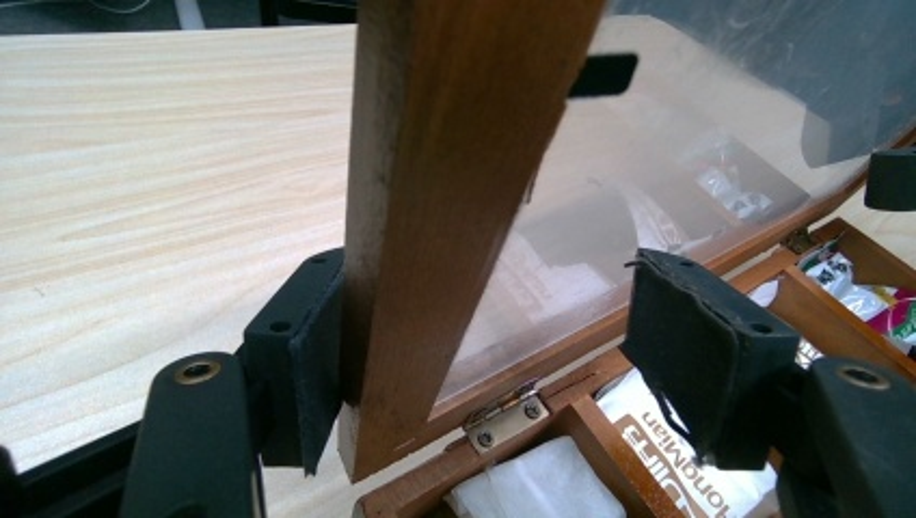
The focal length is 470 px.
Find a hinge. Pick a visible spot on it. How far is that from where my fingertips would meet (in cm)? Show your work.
Where the fingertips would meet: pixel (497, 290), depth ≈ 11.4 cm
Hinge: pixel (517, 411), depth ≈ 12.8 cm
Forward = object depth - fingertip depth = 12.8 - 11.4 = 1.4 cm
Right of the fingertips ≈ 0.7 cm
Down from the fingertips ≈ 3.4 cm
Total distance = √(forward² + right² + down²) = √(1.4² + 0.7² + 3.4²) = 3.7 cm
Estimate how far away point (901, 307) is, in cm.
20.1
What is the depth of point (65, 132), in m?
0.229
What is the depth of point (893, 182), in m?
0.177
